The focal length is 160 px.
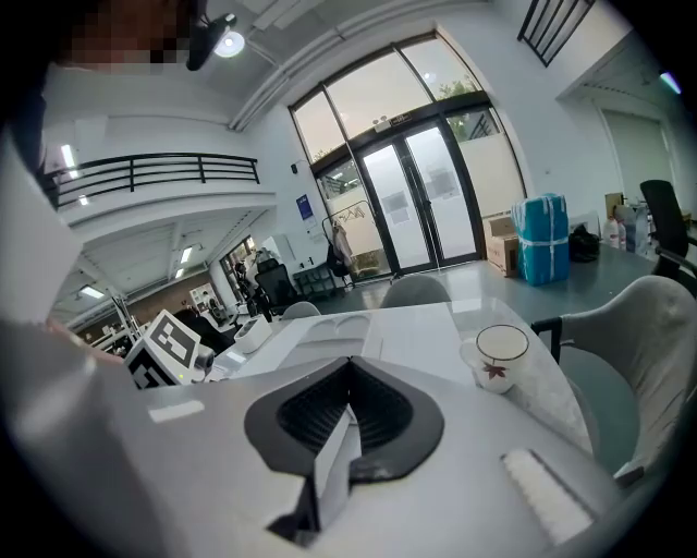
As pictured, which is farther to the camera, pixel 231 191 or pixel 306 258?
pixel 306 258

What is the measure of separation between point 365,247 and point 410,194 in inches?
47.32

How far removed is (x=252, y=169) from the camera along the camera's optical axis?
114.83 inches

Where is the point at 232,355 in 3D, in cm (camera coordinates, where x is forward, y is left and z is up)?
(60.6, 53.9, -35.4)

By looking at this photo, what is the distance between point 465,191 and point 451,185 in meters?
0.228

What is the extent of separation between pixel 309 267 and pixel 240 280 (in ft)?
4.644

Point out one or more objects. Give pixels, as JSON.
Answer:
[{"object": "mug", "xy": [499, 356]}]

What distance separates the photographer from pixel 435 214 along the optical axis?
2338 millimetres

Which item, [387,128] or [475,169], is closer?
[475,169]

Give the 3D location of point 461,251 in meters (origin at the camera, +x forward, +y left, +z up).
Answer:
(2.363, -1.768, 0.427)

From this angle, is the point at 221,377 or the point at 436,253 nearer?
the point at 221,377

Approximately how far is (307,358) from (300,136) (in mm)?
3918

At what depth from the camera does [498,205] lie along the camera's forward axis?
6.106 feet

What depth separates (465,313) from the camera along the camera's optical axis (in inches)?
15.36

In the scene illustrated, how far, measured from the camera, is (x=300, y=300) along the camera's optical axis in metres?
2.290

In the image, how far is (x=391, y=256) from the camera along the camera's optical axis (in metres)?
2.856

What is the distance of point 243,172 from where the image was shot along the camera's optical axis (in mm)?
2727

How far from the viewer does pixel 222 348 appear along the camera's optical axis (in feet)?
4.667
